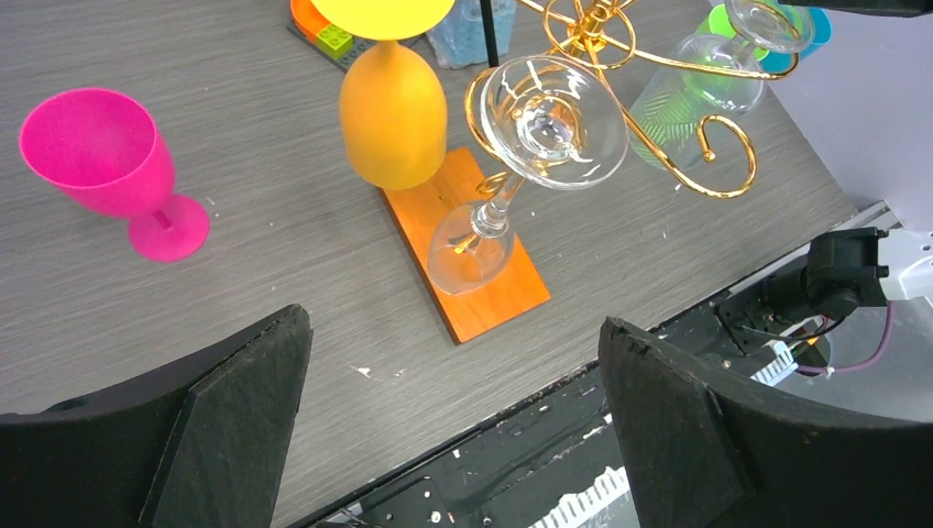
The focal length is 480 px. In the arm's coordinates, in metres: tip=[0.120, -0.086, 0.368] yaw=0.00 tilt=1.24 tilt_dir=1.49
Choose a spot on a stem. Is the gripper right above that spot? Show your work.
Stem: at (491, 215)
Going straight down, the gripper lands at: (381, 404)
Error right in the picture ≈ 0.045 m
Error up in the picture ≈ 0.095 m
Picture right, in the arm's axes = (cos(yaw), sin(yaw)) = (cos(0.00), sin(0.00)) = (1.000, 0.000)
Picture up, in the arm's axes = (-sin(yaw), cos(yaw)) = (0.000, 1.000)
Move = error right × picture right + error up × picture up = 0.045 × (1.000, 0.000) + 0.095 × (0.000, 1.000) = (0.045, 0.095) m
Goal = tip + move = (0.120, -0.086) + (0.045, 0.095) = (0.165, 0.009) m
Distance to move = √(0.045² + 0.095²) = 0.105 m
Lined up (within 0.02 m)? 0.105 ≥ 0.02, so no
